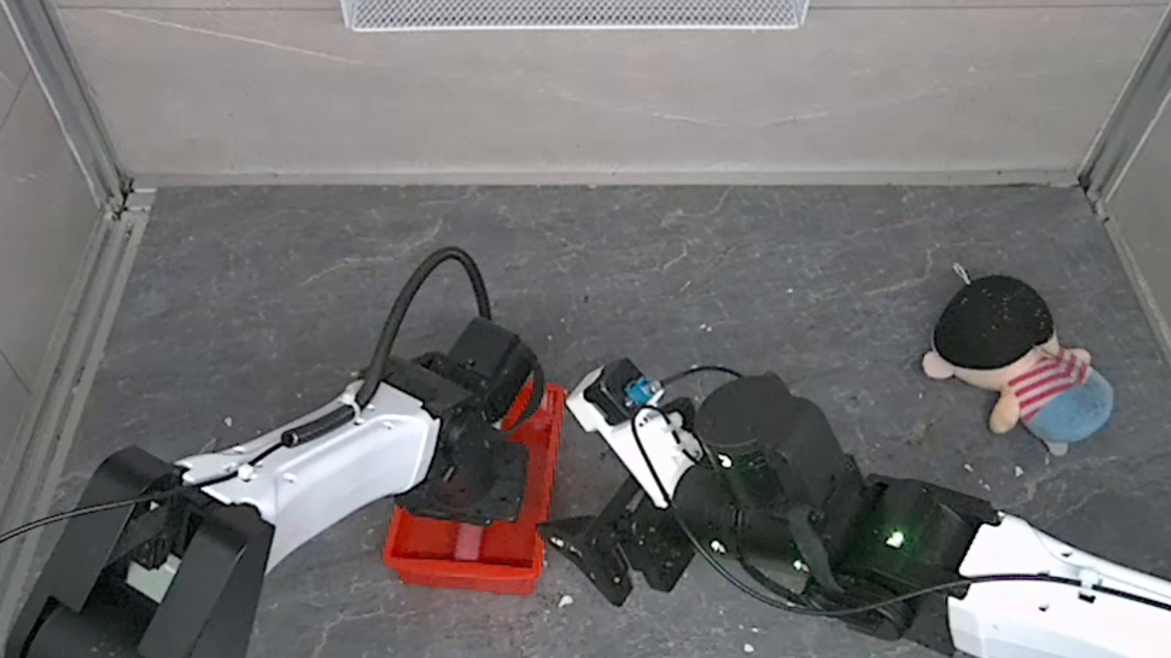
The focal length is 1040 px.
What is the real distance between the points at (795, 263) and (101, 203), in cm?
83.2
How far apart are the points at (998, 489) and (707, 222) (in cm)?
42.1
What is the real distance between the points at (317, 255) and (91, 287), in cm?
27.4
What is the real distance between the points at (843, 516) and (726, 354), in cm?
48.9
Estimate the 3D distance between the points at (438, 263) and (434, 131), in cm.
46.0
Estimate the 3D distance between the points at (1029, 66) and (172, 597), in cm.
105.0
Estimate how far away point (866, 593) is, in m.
0.553
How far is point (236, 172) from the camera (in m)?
1.259
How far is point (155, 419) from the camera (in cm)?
104.0
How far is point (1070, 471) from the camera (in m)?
0.996
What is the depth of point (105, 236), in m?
1.252
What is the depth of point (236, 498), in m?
0.508
